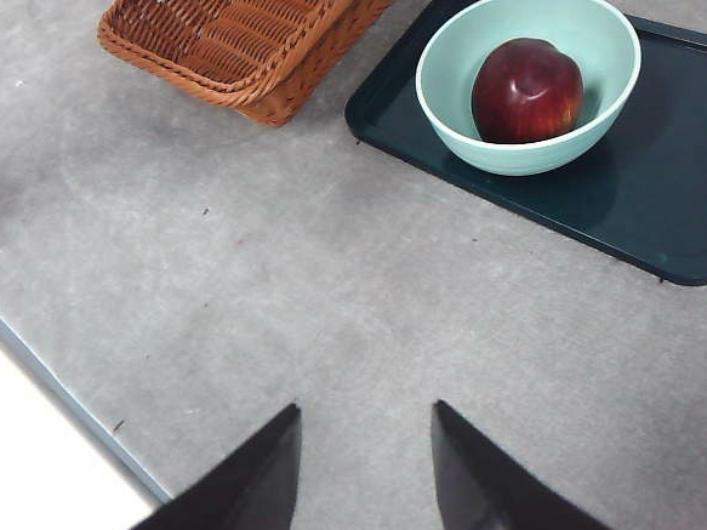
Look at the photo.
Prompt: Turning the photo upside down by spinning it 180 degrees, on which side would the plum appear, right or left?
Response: left

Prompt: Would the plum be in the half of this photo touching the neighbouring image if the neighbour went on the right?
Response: yes

